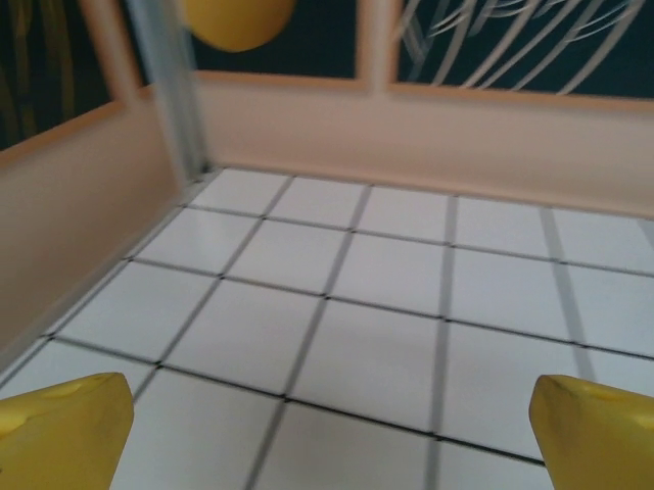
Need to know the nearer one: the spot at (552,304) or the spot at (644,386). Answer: spot at (644,386)
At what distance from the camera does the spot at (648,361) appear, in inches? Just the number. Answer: 11.4
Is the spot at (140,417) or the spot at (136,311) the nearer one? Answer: spot at (140,417)
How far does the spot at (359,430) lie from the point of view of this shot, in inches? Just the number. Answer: 10.0
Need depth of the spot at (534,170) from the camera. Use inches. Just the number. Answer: 18.4
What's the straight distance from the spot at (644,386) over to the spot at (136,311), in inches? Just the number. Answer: 15.2
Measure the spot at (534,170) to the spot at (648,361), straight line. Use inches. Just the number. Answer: 9.8
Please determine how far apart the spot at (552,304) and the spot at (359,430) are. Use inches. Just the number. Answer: 7.8
